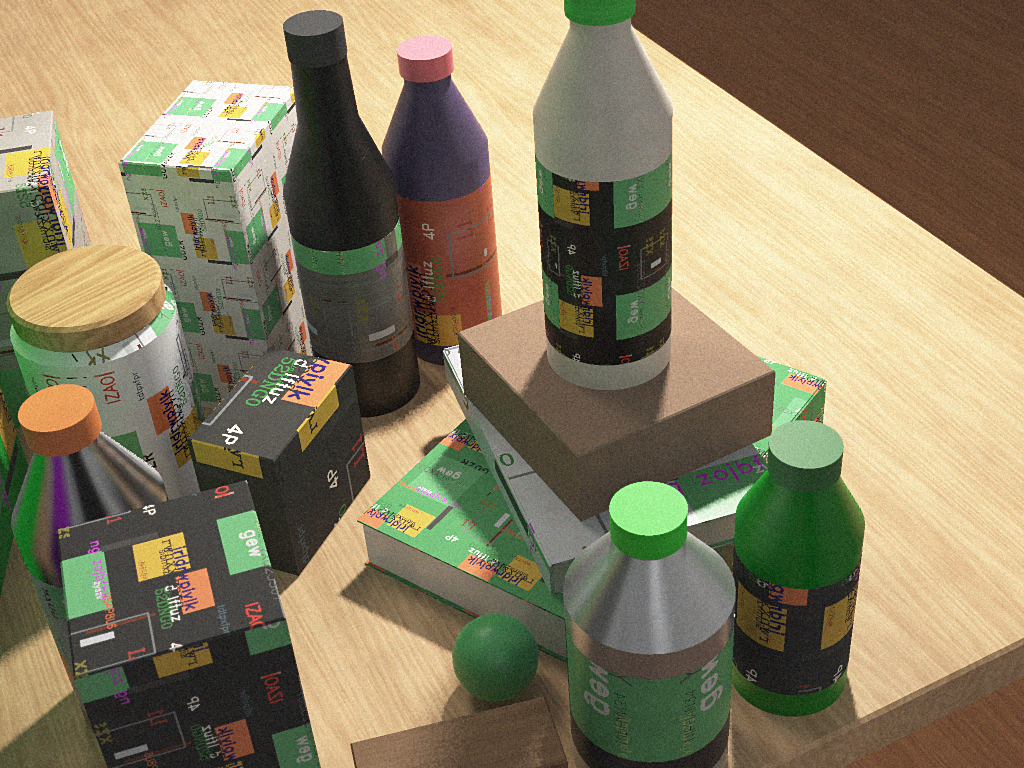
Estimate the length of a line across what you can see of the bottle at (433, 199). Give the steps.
Real size ≈ 5.3 cm
Edges: (398, 206), (491, 190)
Apparent size = √((491 - 398)² + (206 - 190)²) = 94 px
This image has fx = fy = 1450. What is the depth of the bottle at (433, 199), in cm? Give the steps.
Depth = focal length · real size / apparent size = 1450 · 5.3 / 94 = 81.8 cm
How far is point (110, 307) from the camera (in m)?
0.690
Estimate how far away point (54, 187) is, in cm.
78.3
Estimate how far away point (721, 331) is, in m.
0.727
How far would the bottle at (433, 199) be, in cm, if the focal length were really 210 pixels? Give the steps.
Depth = focal length · real size / apparent size = 210 · 5.3 / 94 = 11.8 cm
